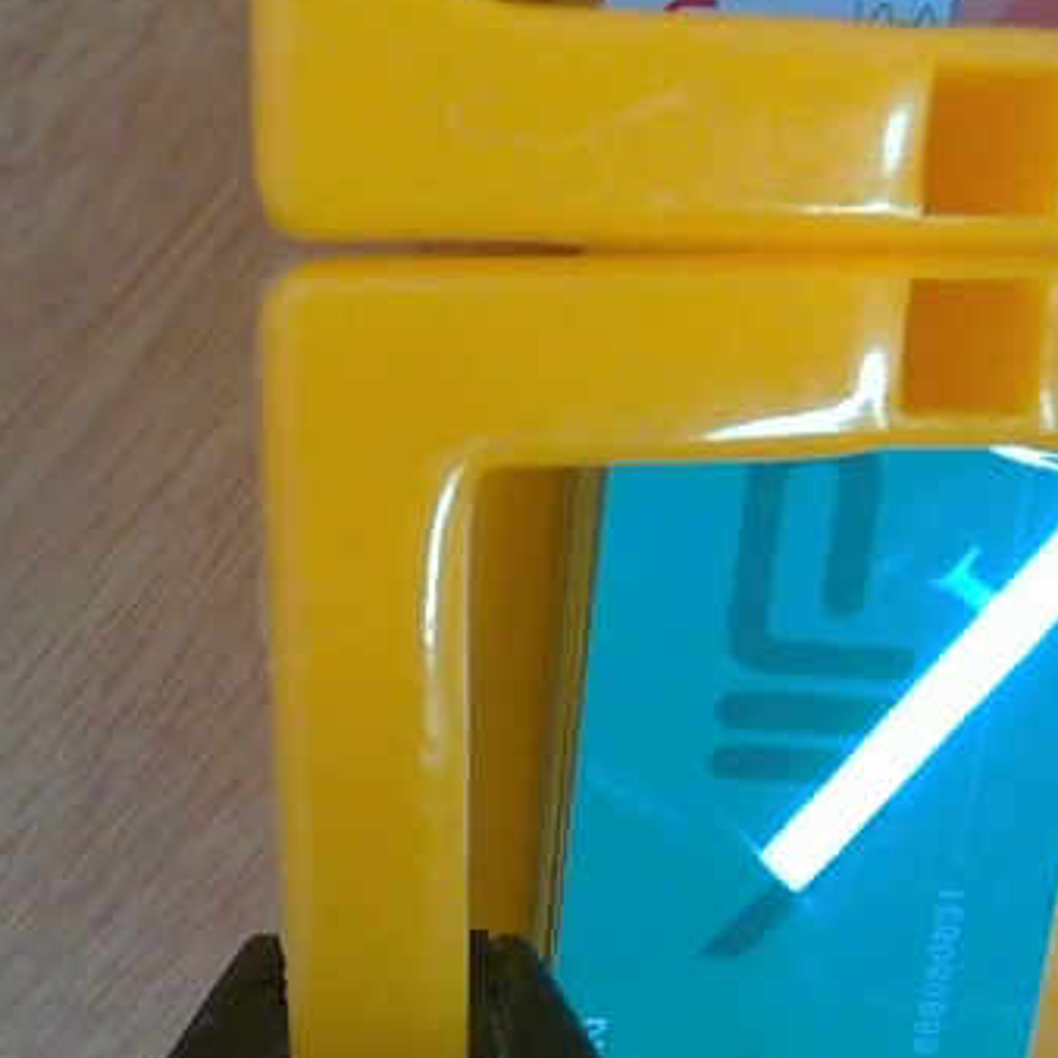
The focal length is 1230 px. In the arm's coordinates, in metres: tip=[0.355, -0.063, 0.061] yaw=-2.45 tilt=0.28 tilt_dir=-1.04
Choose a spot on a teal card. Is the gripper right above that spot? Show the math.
Teal card: pixel (843, 665)
Going straight down, the gripper lands at: (386, 1004)
Gap right in the image ≈ 0.046 m
Gap up in the image ≈ 0.020 m
Image right, in the arm's axes = (cos(yaw), sin(yaw)) = (cos(-2.45), sin(-2.45)) = (-0.770, -0.638)
Image up, in the arm's axes = (-sin(yaw), cos(yaw)) = (0.638, -0.770)
Move = gap right · image right + gap up · image up = 0.046 · (-0.770, -0.638) + 0.020 · (0.638, -0.770) = (-0.023, -0.045) m
Target = tip + move = (0.355, -0.063) + (-0.023, -0.045) = (0.332, -0.108) m
Length of the move = √((-0.023)² + (-0.045)²) = 0.051 m
Lined up (within 0.02 m)? 0.051 ≥ 0.02, so no
